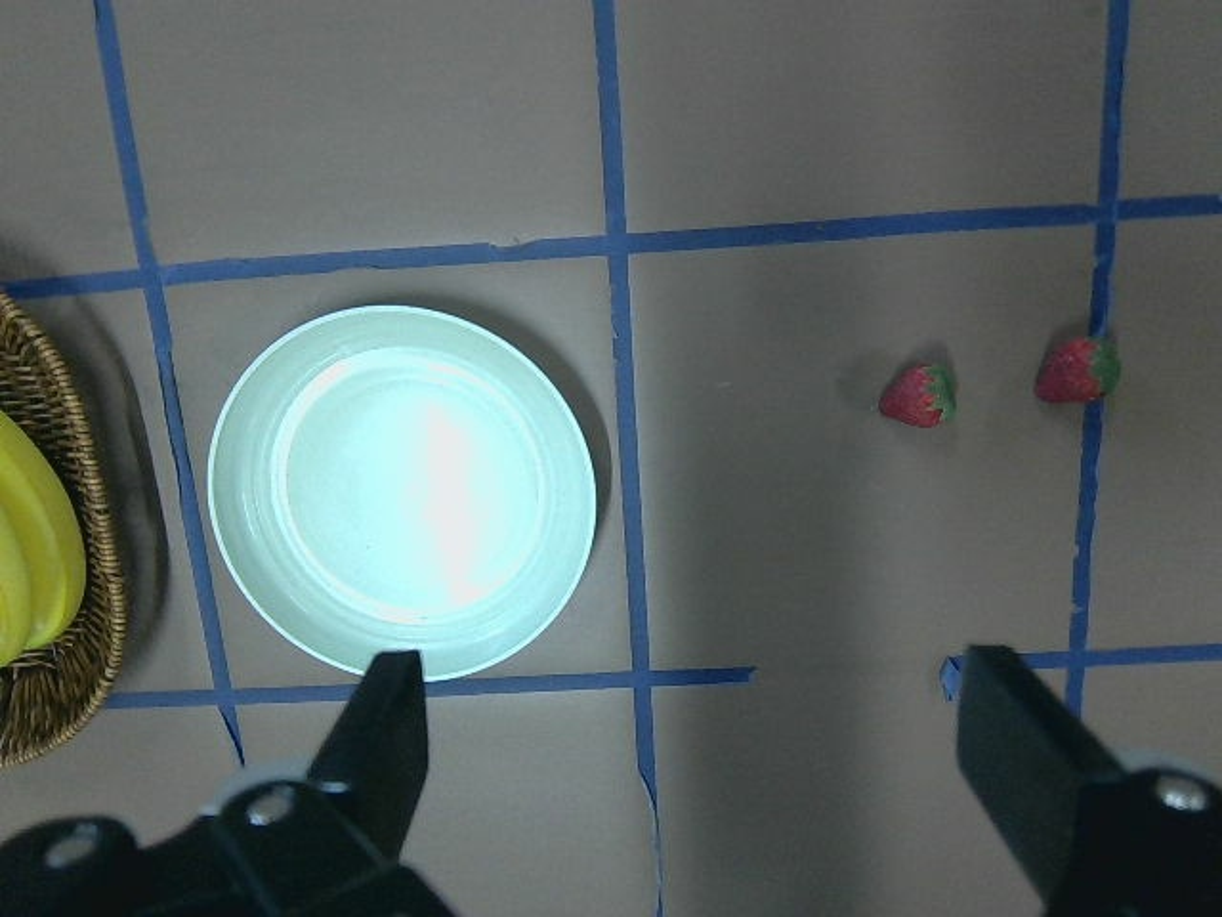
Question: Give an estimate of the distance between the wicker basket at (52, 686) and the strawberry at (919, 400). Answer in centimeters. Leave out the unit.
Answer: 48

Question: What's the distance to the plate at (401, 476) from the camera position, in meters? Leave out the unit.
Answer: 0.47

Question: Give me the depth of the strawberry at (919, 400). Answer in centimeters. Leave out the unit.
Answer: 43

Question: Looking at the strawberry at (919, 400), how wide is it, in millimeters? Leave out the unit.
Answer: 32

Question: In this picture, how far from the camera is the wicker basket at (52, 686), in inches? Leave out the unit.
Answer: 19

